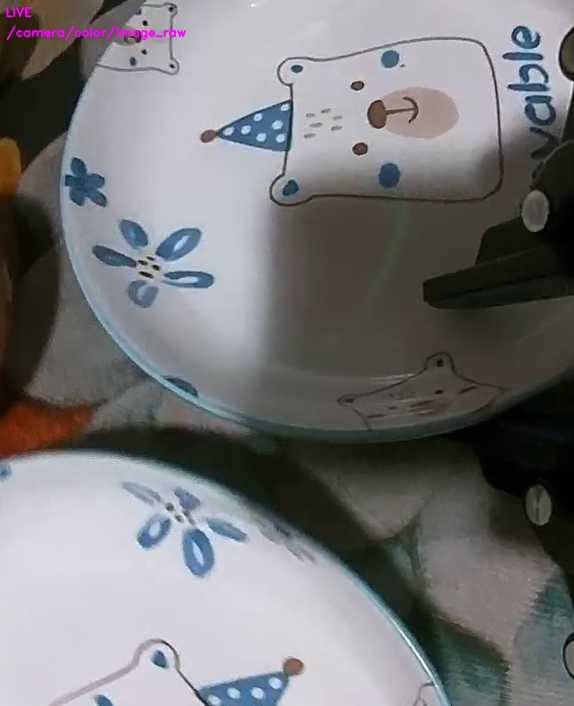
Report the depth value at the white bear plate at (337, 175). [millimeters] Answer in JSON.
{"answer_mm": 148}

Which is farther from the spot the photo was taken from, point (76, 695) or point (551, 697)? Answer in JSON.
{"answer": "point (76, 695)"}

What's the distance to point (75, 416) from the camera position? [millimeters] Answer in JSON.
{"answer_mm": 163}

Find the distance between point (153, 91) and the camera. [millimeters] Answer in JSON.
{"answer_mm": 161}

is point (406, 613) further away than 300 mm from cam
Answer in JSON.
{"answer": false}

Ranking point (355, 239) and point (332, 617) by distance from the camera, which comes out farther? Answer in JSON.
{"answer": "point (355, 239)"}

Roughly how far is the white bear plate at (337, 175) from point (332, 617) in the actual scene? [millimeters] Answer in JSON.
{"answer_mm": 122}

